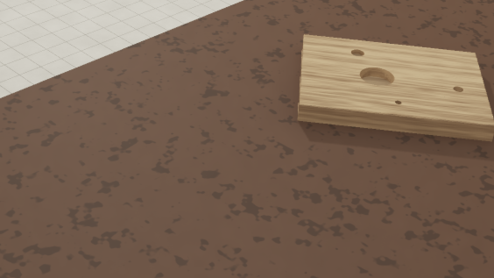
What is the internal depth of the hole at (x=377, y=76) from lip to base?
About 0.7 cm

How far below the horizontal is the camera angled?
About 35 deg

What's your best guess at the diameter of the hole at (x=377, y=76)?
About 2.4 cm

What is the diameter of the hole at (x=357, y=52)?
About 1.0 cm

